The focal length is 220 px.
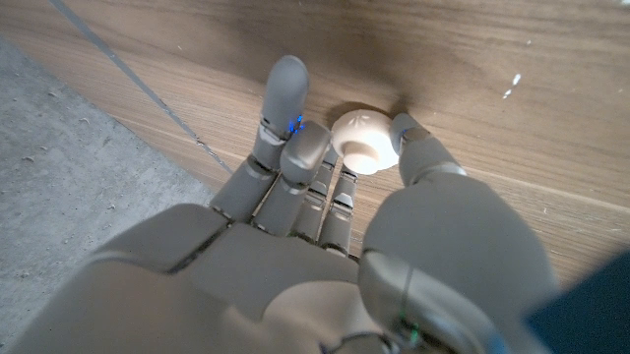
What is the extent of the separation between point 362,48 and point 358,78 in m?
0.02

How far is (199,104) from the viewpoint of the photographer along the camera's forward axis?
8.90 inches

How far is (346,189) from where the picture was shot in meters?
0.15

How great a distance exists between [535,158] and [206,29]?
0.21m

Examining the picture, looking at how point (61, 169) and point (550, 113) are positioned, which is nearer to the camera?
point (550, 113)

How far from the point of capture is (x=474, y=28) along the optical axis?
8.4cm

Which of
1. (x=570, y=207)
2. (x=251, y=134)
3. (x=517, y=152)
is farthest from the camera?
(x=251, y=134)

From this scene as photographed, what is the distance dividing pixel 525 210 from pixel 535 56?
0.13 meters

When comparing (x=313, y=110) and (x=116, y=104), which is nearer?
(x=313, y=110)

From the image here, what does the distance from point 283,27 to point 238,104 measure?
0.10 meters

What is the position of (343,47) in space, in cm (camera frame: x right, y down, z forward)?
(1.3, -6.5, 11.2)

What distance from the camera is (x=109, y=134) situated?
40.8 centimetres

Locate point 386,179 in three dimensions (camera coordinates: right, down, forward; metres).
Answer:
(0.065, -0.005, 0.210)

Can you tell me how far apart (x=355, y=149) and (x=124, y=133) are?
50.4 centimetres

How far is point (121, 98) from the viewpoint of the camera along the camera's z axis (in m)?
0.30

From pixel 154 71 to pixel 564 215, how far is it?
13.82 inches

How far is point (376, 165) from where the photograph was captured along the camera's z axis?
0.14 m

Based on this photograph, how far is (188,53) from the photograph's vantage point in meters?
0.16

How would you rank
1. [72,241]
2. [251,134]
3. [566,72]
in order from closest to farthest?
[566,72] < [251,134] < [72,241]

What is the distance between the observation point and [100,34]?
0.19 metres

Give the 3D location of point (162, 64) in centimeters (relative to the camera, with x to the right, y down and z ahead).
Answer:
(-13.3, -9.5, 18.8)

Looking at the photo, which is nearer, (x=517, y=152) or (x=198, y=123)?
(x=517, y=152)

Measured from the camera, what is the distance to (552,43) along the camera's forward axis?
0.08 m
